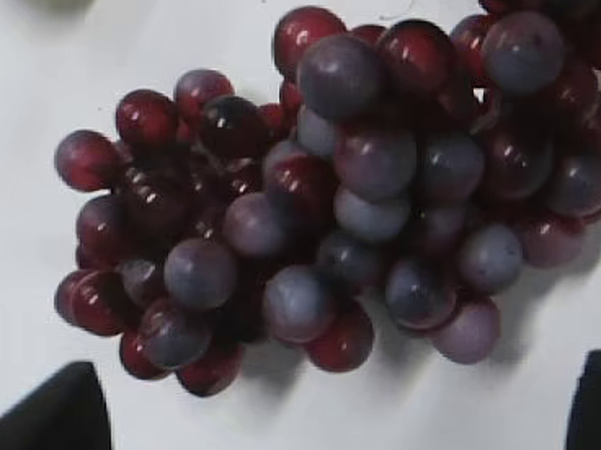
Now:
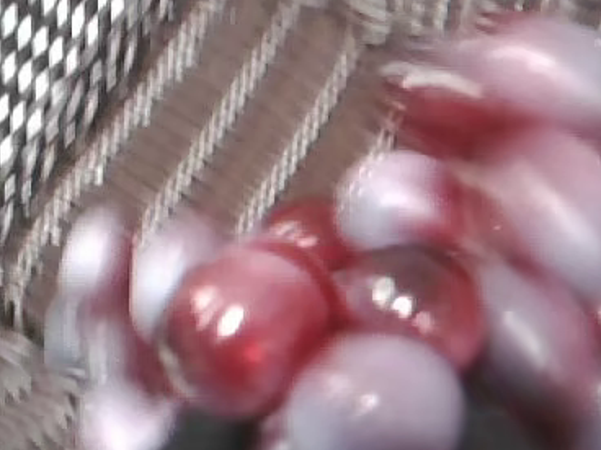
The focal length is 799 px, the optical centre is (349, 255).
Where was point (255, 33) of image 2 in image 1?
out of view
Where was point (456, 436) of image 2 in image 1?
moved
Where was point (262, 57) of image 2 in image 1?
out of view
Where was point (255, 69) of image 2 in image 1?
out of view
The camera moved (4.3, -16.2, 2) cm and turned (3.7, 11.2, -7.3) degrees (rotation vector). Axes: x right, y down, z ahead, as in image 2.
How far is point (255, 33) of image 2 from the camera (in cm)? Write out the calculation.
Same point in image 1: out of view, so can't triangulate
Depth ≈ 24.1 cm
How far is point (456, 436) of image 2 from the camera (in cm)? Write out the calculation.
Same point in image 1: it moved, so can't triangulate
Depth ≈ 9.5 cm
